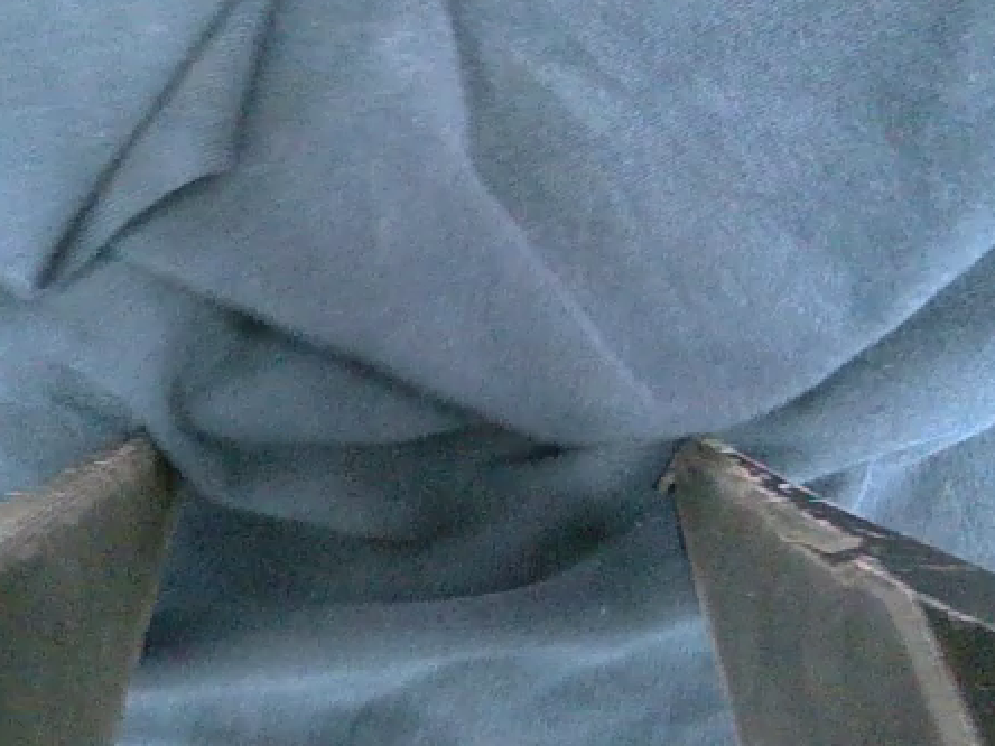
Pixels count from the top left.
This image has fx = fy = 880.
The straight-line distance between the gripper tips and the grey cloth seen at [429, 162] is 2.1 inches.
